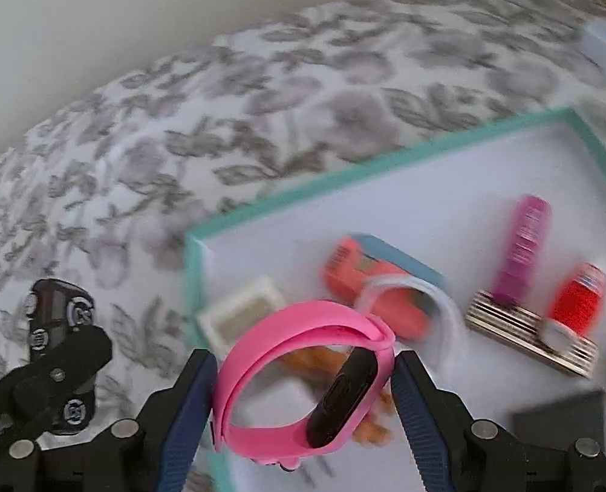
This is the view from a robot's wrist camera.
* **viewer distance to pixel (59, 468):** 5.8 centimeters.
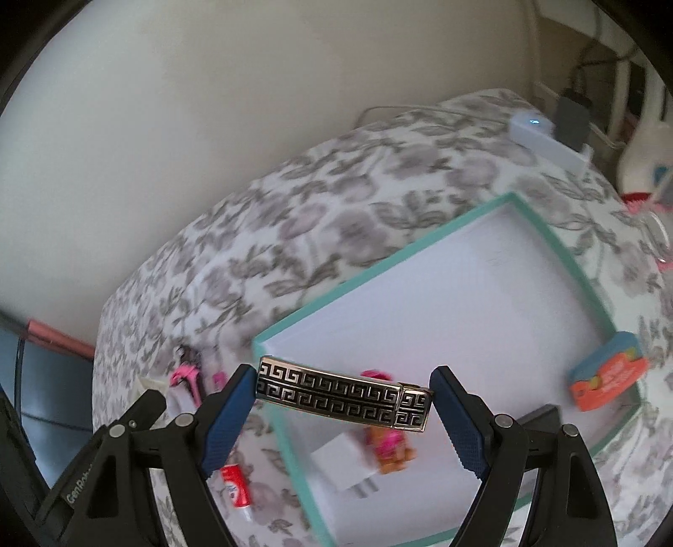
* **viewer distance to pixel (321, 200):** 31.5 centimeters.
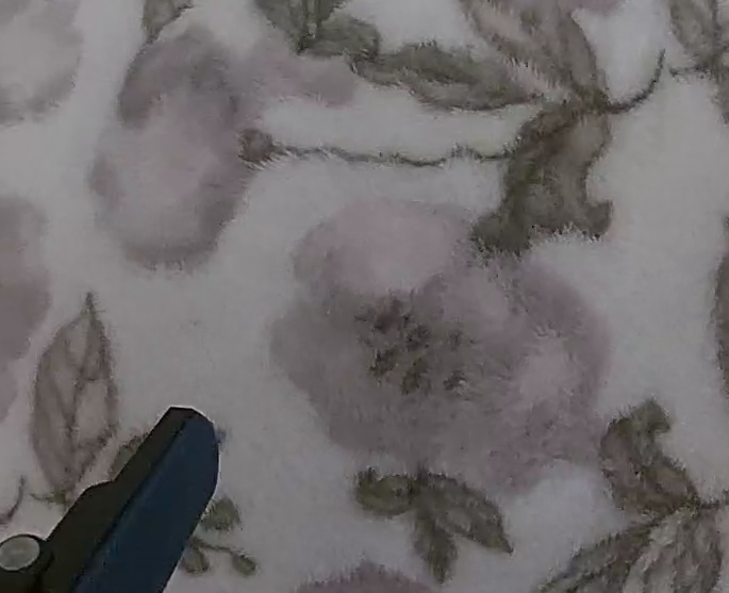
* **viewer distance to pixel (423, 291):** 14.3 centimeters.
